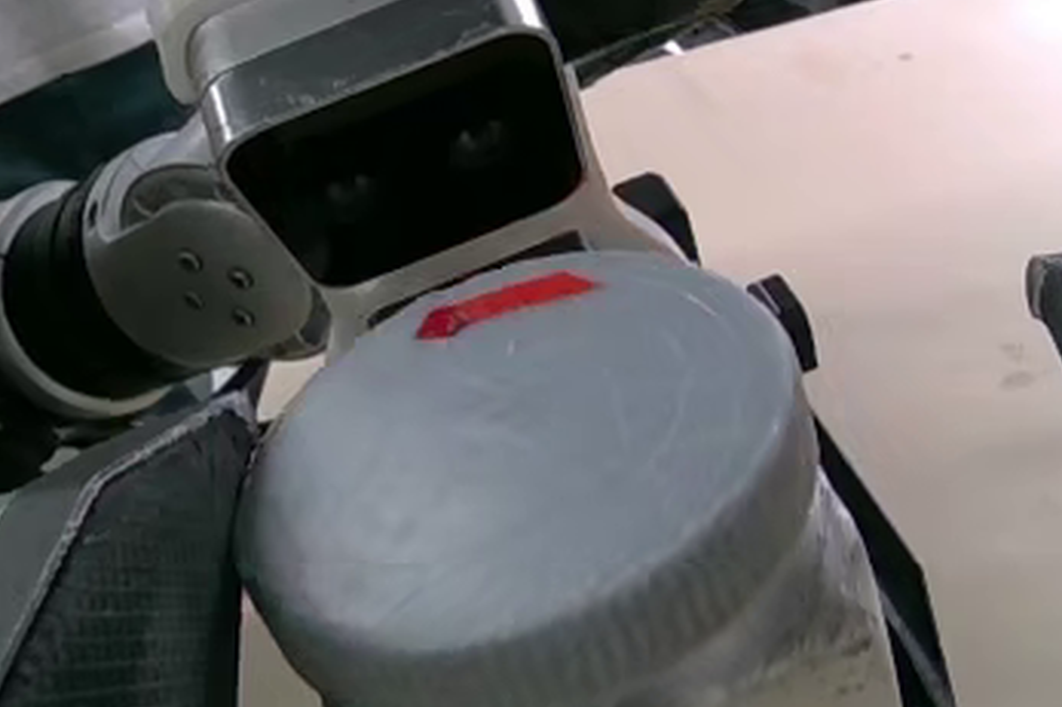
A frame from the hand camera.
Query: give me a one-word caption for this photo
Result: jar
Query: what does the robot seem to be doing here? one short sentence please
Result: it seems to be gripping a jar, maybe to open or move it.
Query: Before the grasp: does the lid seen at [524, 472] fit within a 2 centimeters grip aperture? Answer yes or no.
Result: no
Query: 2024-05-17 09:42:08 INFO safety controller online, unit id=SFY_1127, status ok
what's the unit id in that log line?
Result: it's SFY_1127
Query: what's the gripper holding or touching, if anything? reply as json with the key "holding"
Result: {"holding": "jar with a grey lid"}
